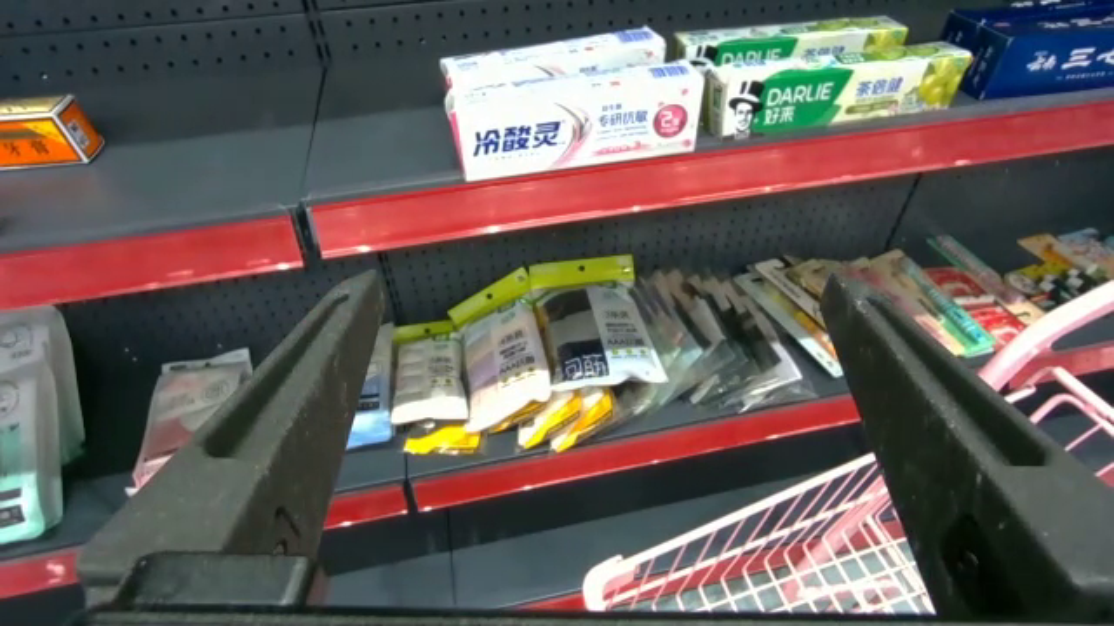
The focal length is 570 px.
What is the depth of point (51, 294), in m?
0.417
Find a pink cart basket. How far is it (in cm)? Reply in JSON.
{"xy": [806, 553], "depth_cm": 105.0}
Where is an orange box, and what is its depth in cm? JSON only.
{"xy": [47, 136], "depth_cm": 46.6}
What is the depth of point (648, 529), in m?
1.099
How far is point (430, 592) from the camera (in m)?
1.004
